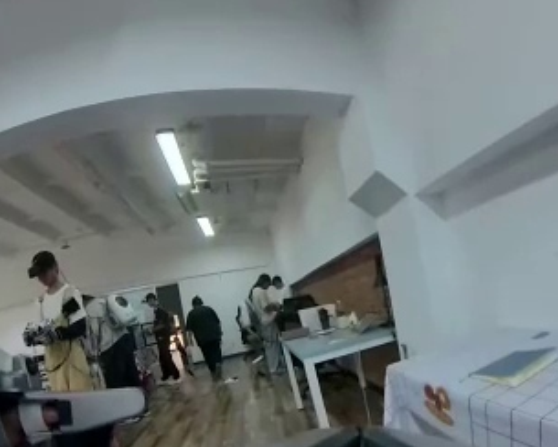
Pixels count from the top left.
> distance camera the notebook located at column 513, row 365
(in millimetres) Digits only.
472
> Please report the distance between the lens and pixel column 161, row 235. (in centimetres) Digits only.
636.7
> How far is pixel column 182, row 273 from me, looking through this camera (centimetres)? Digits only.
609.9
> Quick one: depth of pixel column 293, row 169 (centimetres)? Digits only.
394.3
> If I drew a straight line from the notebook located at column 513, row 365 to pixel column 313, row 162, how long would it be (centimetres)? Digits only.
288.3
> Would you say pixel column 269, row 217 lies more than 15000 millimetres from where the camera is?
Nope
